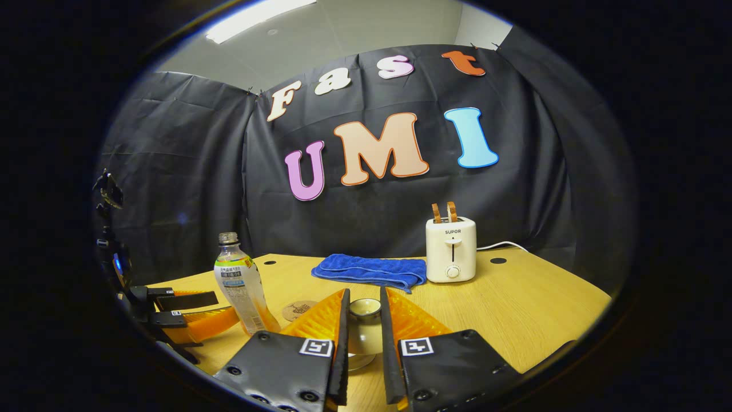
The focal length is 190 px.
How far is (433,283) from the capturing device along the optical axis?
0.411 metres

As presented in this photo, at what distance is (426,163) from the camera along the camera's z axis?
68.5cm

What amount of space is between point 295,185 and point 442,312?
0.870 metres

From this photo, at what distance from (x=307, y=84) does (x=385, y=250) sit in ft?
4.389

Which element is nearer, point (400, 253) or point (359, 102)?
point (400, 253)

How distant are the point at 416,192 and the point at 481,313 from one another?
1.791 feet

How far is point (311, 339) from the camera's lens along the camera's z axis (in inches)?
2.38

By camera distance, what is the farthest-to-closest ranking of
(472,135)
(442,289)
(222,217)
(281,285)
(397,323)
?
(222,217) → (472,135) → (281,285) → (442,289) → (397,323)

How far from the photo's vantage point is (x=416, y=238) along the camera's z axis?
2.327 feet

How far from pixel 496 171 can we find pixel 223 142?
1.581m

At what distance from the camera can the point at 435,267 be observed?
0.400 metres

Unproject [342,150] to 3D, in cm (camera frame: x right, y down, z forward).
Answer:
(-11.7, -31.4, 80.0)

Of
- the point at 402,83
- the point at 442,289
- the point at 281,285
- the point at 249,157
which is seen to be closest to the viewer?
the point at 442,289

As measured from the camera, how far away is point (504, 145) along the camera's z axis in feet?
1.753

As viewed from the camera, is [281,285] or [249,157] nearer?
[281,285]

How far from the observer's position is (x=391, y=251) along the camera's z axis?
0.737m

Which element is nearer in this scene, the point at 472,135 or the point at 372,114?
the point at 472,135

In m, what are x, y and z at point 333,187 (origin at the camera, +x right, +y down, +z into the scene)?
(-0.157, -0.121, 0.809)

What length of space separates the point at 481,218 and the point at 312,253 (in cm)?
74.7

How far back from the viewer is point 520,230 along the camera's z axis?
511 millimetres

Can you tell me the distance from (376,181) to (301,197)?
0.380 metres

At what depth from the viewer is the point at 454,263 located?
375mm

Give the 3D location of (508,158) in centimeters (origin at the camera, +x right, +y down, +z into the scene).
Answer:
(53.1, -22.8, 52.6)
